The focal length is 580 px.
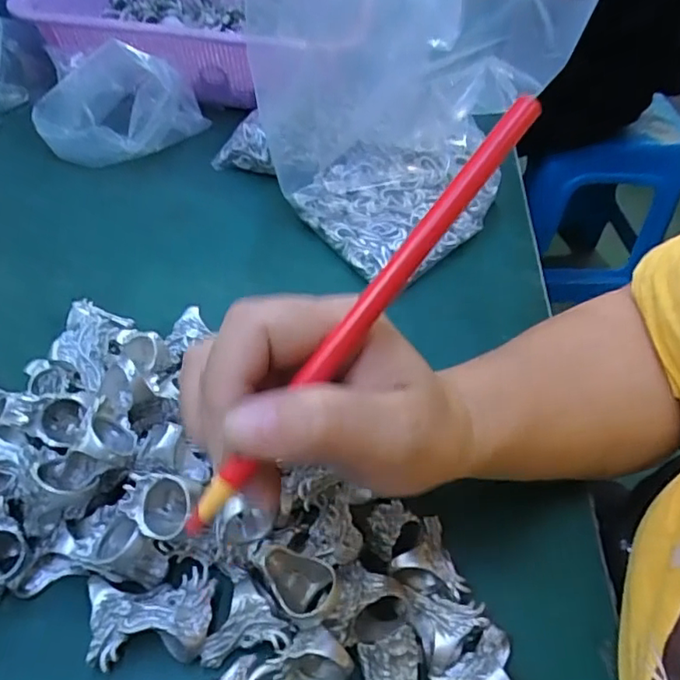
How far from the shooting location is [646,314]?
291mm

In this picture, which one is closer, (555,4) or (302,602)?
(302,602)

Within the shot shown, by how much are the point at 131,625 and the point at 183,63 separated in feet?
1.44

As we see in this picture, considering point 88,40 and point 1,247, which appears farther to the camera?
point 88,40

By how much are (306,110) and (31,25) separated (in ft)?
0.83

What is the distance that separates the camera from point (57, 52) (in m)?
0.50

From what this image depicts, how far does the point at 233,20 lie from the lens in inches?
23.11

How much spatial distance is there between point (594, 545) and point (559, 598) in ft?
0.11

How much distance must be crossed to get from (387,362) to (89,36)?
45.3 centimetres

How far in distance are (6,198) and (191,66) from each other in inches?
7.35

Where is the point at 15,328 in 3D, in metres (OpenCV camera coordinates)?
(-0.206, -0.008, 0.374)

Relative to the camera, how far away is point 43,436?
0.27 meters

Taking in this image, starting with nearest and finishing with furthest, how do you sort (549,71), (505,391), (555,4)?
1. (505,391)
2. (555,4)
3. (549,71)

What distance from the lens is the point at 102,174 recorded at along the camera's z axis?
0.47 m

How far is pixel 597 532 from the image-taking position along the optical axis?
0.978ft

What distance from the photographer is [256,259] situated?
17.00 inches

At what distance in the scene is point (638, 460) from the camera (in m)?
0.29

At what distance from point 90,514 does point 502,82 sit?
0.34m

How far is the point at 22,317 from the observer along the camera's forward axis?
38.1 cm

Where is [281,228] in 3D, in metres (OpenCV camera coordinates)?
(-0.045, -0.086, 0.440)

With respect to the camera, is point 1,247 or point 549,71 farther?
point 1,247

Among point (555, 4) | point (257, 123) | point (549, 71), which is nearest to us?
point (555, 4)

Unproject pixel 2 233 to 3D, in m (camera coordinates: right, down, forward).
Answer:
(-0.244, -0.077, 0.424)
